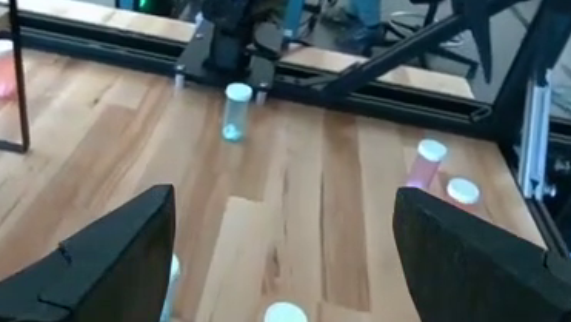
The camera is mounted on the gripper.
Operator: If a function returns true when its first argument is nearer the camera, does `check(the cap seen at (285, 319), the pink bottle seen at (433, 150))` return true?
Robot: yes
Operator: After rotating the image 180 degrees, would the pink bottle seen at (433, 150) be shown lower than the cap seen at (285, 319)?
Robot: yes
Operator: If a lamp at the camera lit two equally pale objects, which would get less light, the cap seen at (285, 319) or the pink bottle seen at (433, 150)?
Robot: the pink bottle
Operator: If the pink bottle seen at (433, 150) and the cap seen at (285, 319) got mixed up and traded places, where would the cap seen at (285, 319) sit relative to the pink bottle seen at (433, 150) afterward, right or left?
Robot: right
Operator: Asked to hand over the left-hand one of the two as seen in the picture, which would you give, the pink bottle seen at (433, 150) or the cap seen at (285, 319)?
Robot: the cap
